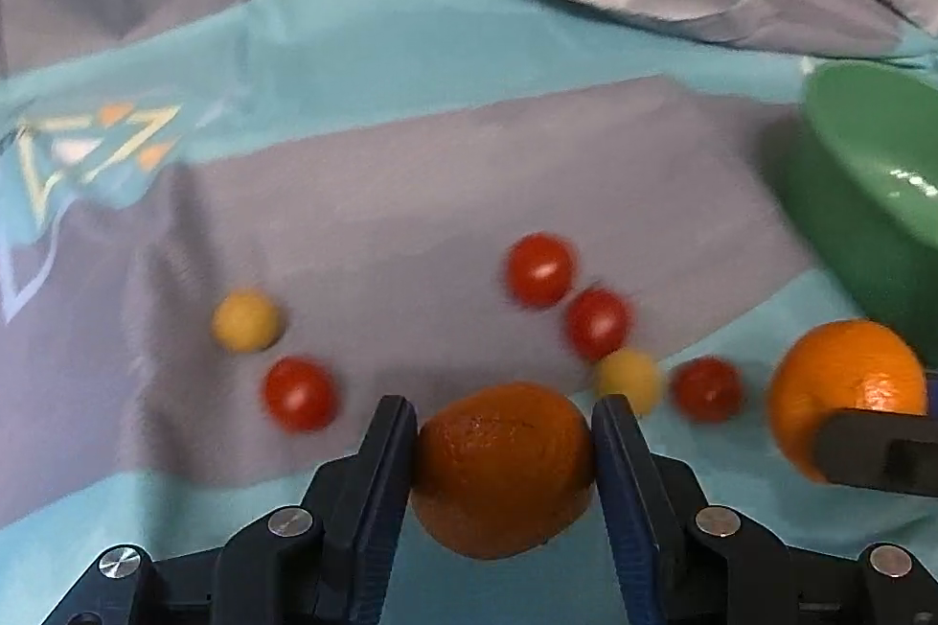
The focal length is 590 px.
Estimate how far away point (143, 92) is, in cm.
35.2
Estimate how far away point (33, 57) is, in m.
0.361
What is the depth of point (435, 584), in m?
0.168
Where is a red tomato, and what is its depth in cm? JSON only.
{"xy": [297, 386], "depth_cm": 19.5}
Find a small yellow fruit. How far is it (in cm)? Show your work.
Position in the image: (632, 378)
Endpoints: (599, 362), (660, 395)
Size in pixels = sqrt((660 - 599)^2 + (395 - 362)^2) = 69 px
Real size: about 2.6 cm
Depth = focal length * real size / size in pixels = 590 * 2.6 / 69 = 22.2 cm
